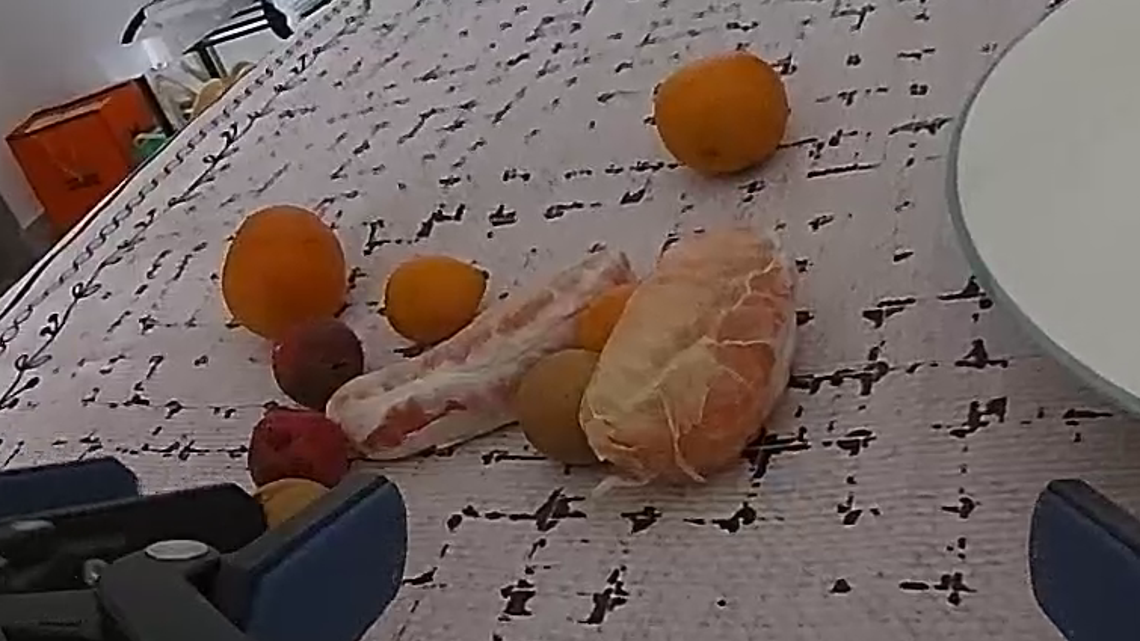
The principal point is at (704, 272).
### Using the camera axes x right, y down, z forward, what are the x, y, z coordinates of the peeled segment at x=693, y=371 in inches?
(-0.2, 1.2, 8.8)

